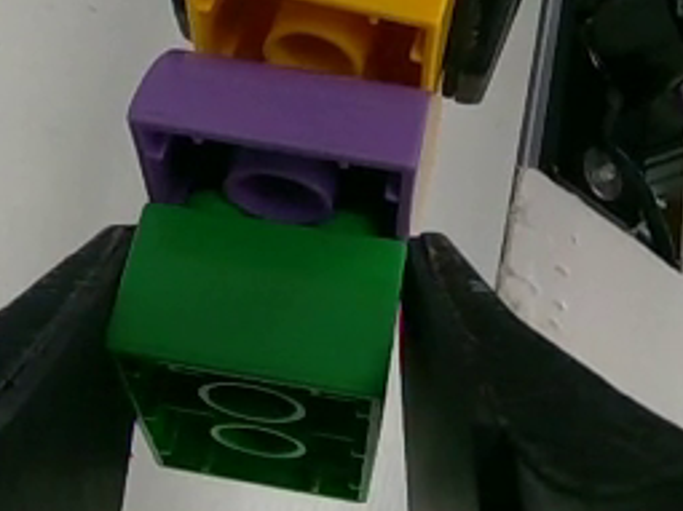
Is the 0.02 m opening of the gripper too small for the green brick at pixel [250, 325]? Return JSON.

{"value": true}

Along the camera's axes, how far is it from the purple brick at pixel [298, 145] to the green brick at pixel [250, 325] in each of left/right, up/down and forward/back? Give it in metres. A rough figure will do. Count right and up and forward as positive. Return JSON.

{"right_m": -0.01, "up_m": -0.02, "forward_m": 0.01}

